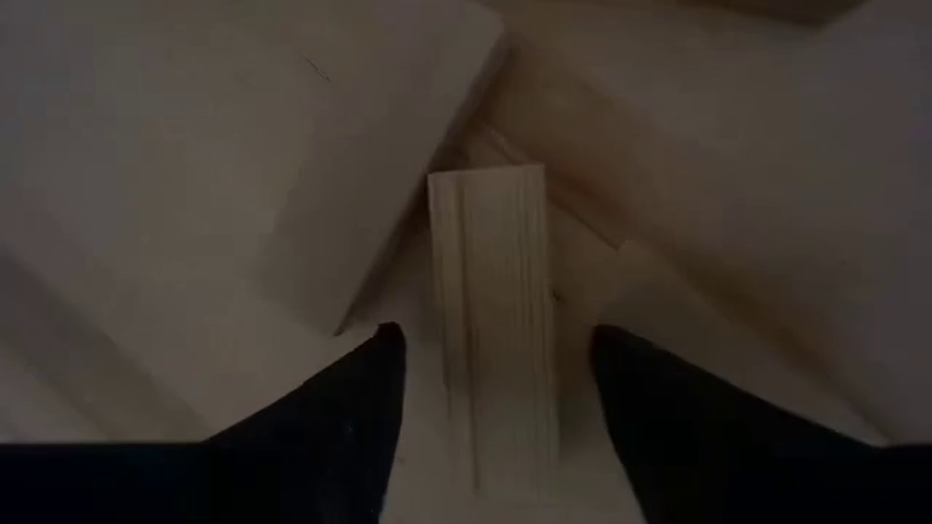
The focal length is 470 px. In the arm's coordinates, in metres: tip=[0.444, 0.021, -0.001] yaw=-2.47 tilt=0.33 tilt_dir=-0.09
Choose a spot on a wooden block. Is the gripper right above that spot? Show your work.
Wooden block: at (487, 201)
Going straight down, the gripper lands at: (513, 348)
Error right in the picture: about -0.004 m
Error up in the picture: about 0.034 m
Picture right, in the arm's axes = (cos(yaw), sin(yaw)) = (cos(-2.47), sin(-2.47)) = (-0.783, -0.622)
Picture up, in the arm's axes = (-sin(yaw), cos(yaw)) = (0.622, -0.783)
Move = error right * picture right + error up * picture up = -0.004 * (-0.783, -0.622) + 0.034 * (0.622, -0.783) = (0.024, -0.024) m
New position = tip + move = (0.444, 0.021) + (0.024, -0.024) = (0.468, -0.003) m
Distance to move = sqrt(0.024^2 + (-0.024)^2) = 0.034 m
Lined up (within 0.02 m)? 0.034 >= 0.02, so no
